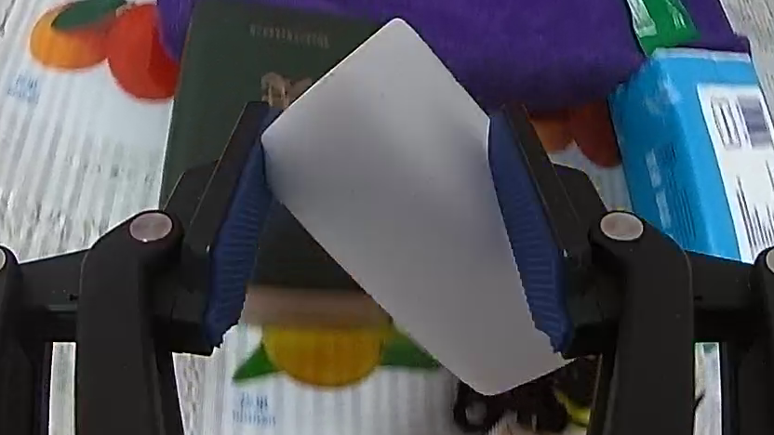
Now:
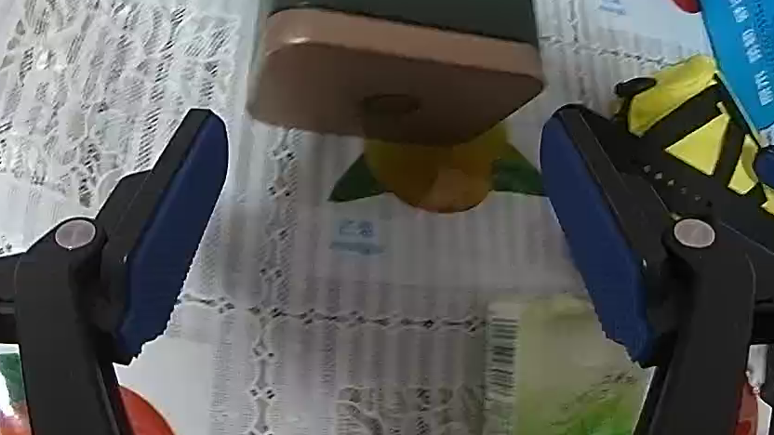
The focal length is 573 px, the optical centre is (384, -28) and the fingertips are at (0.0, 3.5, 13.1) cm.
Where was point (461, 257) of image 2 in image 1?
[346, 424]
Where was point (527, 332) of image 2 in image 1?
out of view
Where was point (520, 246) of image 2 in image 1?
[401, 414]
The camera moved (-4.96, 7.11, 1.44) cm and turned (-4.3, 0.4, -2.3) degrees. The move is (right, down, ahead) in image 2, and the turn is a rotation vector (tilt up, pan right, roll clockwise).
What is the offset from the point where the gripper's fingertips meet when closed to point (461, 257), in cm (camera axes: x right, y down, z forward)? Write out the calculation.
Match in image 1: (346, 424)
Lens distortion: too large to triangulate
Estimated depth ≈ 17.7 cm
Right of the camera ≈ 2.7 cm
Down from the camera ≈ 9.7 cm
Offset = (right, down, depth) − fingertips = (2.7, 9.7, 17.7) − (0.0, 3.5, 13.1) = (2.7, 6.2, 4.6) cm
Would the fingertips close on that exact spot? no
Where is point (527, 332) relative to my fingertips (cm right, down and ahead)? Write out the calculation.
Match in image 1: out of view, so can't triangulate
Estimated depth ≈ 14.1 cm
Right of the camera ≈ 4.2 cm
Down from the camera ≈ 10.6 cm
Offset = (right, down, depth) − fingertips = (4.2, 10.6, 14.1) − (0.0, 3.5, 13.1) = (4.2, 7.1, 1.0) cm
Would the fingertips close on that exact spot? no
